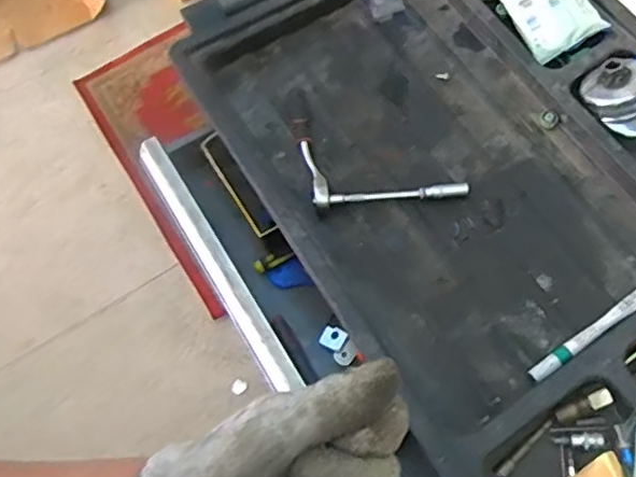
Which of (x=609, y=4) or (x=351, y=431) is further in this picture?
(x=609, y=4)

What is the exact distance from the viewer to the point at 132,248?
5.468 ft

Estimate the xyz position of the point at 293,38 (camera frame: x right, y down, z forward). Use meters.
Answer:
(-0.028, -0.239, 0.745)

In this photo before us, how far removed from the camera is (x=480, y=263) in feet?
2.002

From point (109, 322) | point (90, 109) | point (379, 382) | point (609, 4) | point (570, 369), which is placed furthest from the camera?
point (90, 109)

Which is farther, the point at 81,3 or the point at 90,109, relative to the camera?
the point at 81,3

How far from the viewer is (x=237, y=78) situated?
723mm

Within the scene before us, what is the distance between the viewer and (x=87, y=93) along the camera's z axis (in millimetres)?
1811

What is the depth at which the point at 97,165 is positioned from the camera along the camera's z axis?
1.768 metres

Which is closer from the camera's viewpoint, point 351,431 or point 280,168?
point 351,431

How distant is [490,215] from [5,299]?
4.425 feet

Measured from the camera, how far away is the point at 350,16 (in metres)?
0.750

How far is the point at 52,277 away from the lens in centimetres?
163.9

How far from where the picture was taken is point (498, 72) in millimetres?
705

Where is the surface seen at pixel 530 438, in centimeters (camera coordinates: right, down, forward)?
(18.3, 17.3, 52.9)

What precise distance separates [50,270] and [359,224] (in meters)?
1.226

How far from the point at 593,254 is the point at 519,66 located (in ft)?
0.785

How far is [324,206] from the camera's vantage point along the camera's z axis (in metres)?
0.631

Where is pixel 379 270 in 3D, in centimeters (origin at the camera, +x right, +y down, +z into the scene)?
(6.1, 3.1, 61.3)

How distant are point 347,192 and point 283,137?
10.4 centimetres

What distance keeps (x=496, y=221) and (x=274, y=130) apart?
0.854 feet

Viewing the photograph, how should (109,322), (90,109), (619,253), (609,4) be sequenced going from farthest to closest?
(90,109) → (109,322) → (609,4) → (619,253)

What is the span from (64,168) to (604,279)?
5.019 feet
